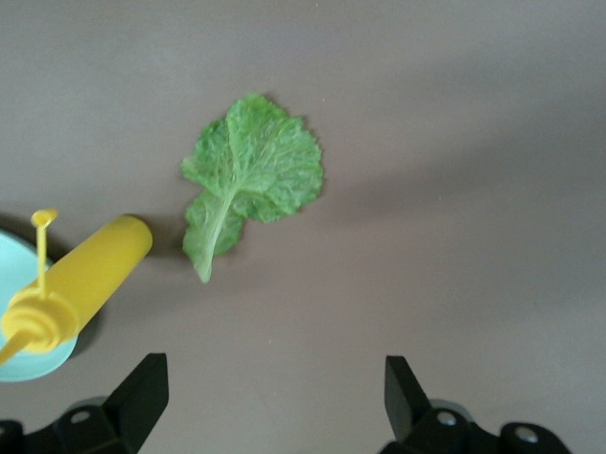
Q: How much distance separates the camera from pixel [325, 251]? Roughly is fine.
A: 38 centimetres
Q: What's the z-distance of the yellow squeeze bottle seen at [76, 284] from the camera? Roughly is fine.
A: 26 centimetres
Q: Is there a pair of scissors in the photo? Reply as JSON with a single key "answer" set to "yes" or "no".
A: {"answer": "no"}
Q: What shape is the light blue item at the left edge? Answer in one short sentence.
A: It is round.
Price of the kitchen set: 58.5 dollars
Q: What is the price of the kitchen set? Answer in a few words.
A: 58.5 dollars
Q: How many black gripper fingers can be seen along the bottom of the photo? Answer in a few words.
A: Two fingers
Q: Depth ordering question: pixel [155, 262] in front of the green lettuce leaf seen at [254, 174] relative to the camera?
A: no
